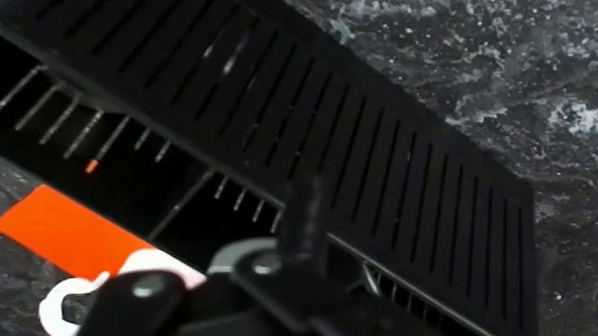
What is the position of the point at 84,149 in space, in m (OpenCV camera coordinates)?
(-0.086, -0.008, 0.286)

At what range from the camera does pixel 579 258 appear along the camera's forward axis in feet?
1.231

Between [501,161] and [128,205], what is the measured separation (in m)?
0.185

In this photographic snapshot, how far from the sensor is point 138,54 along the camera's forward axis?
0.245m

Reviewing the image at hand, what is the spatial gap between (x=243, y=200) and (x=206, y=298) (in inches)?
7.64

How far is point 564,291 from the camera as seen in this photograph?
398 mm

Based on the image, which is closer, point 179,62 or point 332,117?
point 179,62

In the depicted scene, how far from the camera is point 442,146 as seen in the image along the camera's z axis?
0.317 m

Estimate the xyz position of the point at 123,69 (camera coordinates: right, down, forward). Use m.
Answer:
(-0.060, -0.034, 0.237)

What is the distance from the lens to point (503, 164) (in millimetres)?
341

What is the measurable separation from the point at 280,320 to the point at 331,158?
0.547ft

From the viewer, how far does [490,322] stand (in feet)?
0.869

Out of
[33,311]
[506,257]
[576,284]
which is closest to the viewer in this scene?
[506,257]

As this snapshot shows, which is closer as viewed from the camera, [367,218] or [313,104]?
[367,218]

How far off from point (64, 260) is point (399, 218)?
330mm

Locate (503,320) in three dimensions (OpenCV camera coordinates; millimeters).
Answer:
(84, 63, 271)

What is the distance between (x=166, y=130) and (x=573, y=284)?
0.910 ft

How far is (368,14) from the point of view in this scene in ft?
0.997

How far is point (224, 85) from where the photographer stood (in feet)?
0.848

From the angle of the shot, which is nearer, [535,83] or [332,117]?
[332,117]

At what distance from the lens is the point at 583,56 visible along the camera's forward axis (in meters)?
0.286

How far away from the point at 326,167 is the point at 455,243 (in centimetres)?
6.7

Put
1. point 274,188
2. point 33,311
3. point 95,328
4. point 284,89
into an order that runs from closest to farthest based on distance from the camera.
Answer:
point 95,328 < point 274,188 < point 284,89 < point 33,311
